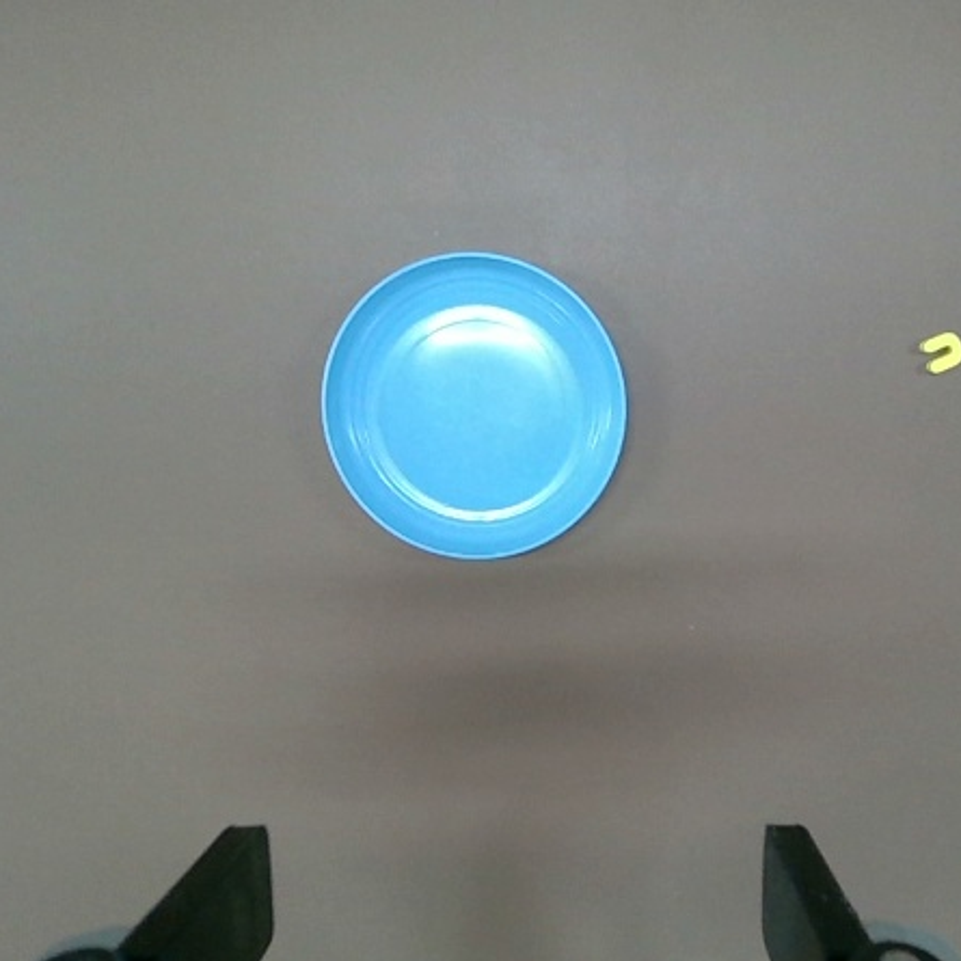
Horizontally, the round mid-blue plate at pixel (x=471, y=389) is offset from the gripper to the left.
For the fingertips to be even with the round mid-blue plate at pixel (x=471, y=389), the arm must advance 0.408 metres.
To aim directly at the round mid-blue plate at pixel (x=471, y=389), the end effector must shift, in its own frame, up.
